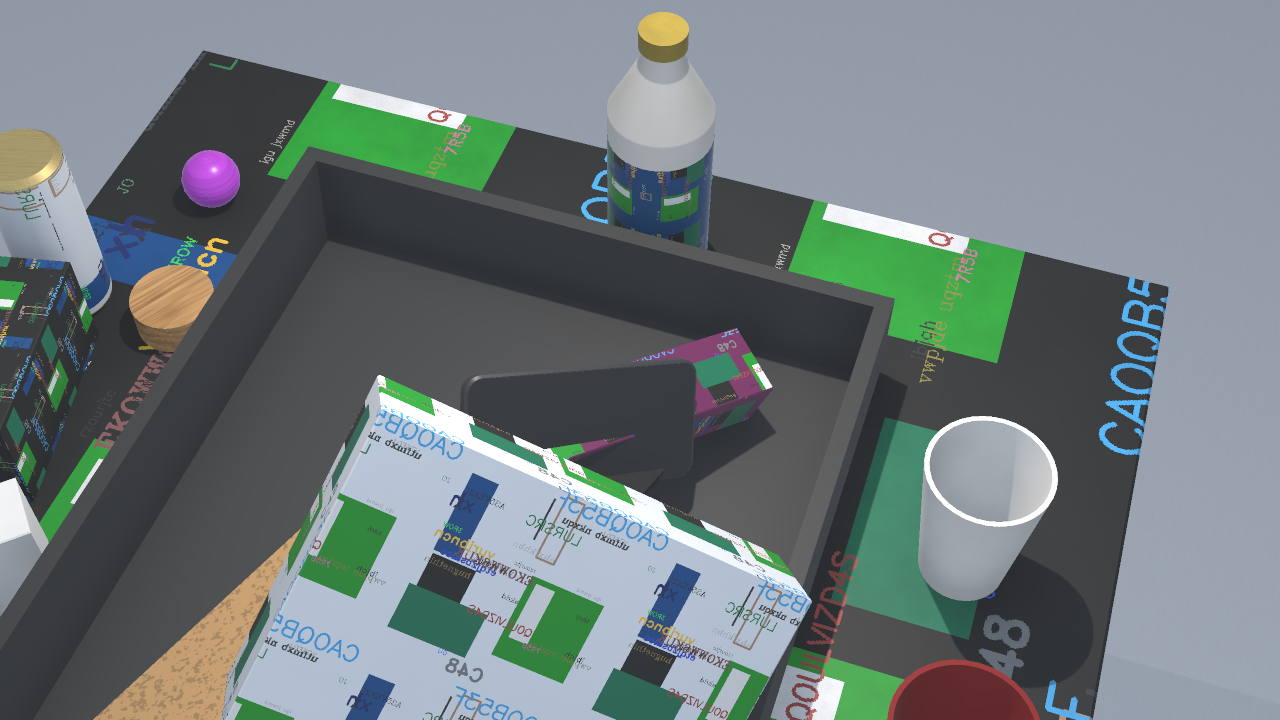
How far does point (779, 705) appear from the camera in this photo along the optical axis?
0.933m

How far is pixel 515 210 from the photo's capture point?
106.2cm

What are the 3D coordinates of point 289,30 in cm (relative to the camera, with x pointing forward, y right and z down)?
(220.1, -46.9, -44.1)

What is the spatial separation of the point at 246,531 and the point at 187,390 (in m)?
0.092

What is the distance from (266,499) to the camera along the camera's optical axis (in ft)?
3.314

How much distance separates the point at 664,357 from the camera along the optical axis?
1001mm

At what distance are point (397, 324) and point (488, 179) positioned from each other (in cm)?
14.6

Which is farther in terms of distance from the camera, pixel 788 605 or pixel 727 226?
pixel 727 226

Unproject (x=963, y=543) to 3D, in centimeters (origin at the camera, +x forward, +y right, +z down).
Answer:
(91.4, 18.0, 10.2)

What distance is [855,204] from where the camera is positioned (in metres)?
2.017

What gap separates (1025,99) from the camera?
213.3 centimetres

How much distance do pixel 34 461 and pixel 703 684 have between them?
0.466 metres

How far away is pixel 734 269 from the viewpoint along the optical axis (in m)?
1.033

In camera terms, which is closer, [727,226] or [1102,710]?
[727,226]

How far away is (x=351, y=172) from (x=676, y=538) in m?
0.431

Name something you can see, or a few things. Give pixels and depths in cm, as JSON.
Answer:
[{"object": "ball", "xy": [210, 178], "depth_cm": 113.3}, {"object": "phone", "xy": [596, 411], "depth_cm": 94.7}]

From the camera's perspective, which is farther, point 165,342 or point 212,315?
point 165,342

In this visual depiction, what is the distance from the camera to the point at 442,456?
28.91 inches
